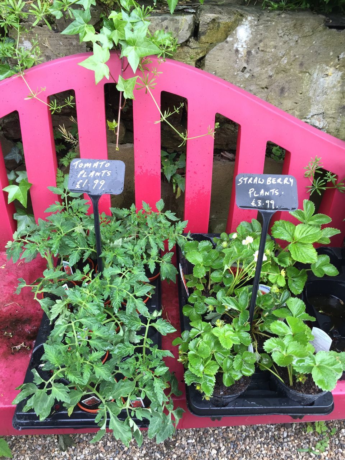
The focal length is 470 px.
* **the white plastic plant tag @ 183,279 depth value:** 1004 mm.
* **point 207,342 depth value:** 826 mm.
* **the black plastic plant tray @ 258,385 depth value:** 895 mm.
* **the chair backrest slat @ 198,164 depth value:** 1062 mm.
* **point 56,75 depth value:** 977 mm.
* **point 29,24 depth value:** 1044 mm.
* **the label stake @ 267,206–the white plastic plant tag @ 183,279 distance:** 291 mm.
